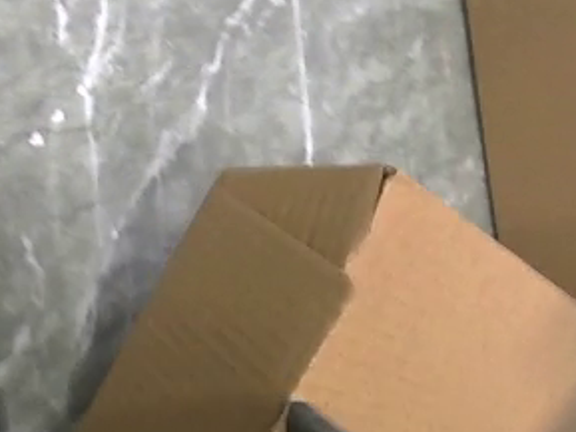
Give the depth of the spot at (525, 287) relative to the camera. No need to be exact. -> 8 in.
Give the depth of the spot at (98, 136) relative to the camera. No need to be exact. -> 9 in.
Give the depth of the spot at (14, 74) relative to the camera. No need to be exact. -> 8 in.
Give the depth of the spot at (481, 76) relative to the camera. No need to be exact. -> 17 in.
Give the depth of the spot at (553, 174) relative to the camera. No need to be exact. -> 16 in.
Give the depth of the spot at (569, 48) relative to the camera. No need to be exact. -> 16 in.
